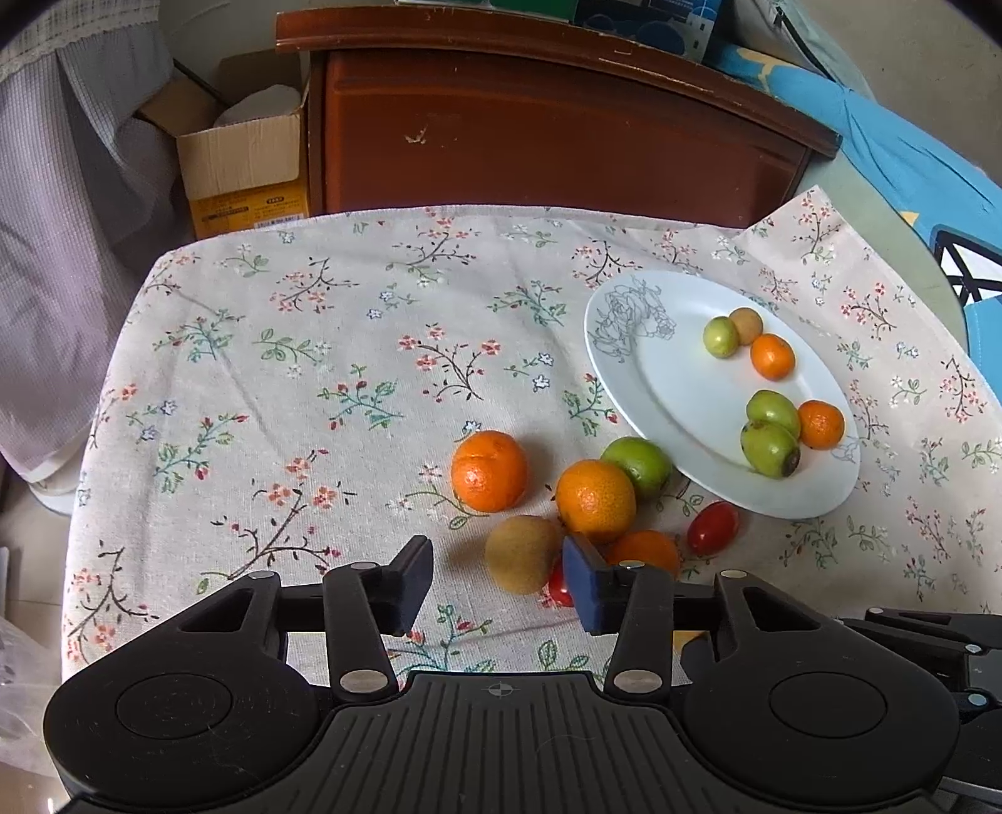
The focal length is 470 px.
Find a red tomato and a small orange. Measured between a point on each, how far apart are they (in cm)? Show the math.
Red tomato: pixel (711, 532), depth ≈ 19.2 cm
Small orange: pixel (488, 462), depth ≈ 18.3 cm
Gap in the image plane ≈ 10.5 cm
Depth gap = 19.2 - 18.3 = 0.9 cm
Distance = √(gap in the image plane² + depth gap²) = √(10.5² + 0.9²) = 10.5 cm
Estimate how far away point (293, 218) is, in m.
0.414
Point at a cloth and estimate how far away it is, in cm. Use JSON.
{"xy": [297, 382], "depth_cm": 22.1}
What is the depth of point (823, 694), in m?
0.048
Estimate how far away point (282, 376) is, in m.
0.222
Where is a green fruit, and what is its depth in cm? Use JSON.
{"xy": [770, 448], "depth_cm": 21.4}
